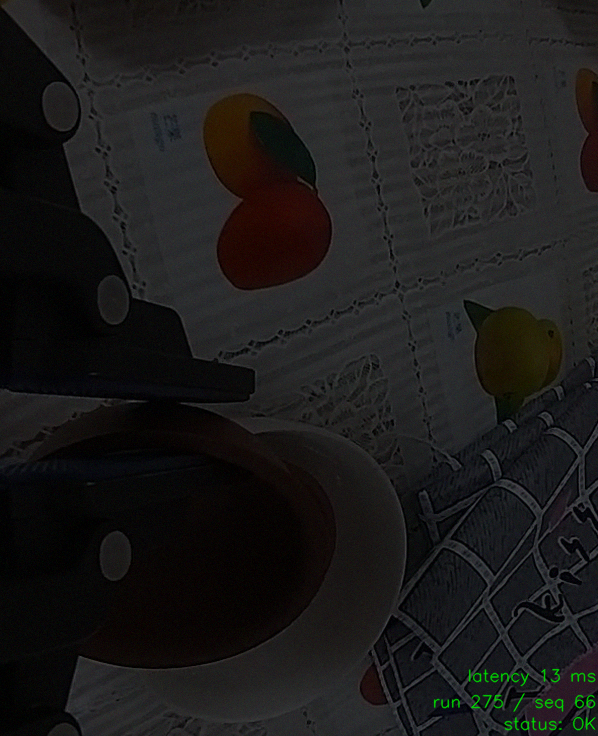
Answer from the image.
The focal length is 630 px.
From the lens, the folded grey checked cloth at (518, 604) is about 324 mm away.
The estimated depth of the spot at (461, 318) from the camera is 315 mm.
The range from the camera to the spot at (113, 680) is 249 mm.
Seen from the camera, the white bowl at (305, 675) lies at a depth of 236 mm.
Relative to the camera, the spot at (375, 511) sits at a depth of 242 mm.
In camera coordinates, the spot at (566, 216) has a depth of 342 mm.
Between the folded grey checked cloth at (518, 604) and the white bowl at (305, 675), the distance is 152 mm.
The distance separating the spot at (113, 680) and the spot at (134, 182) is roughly 212 mm.
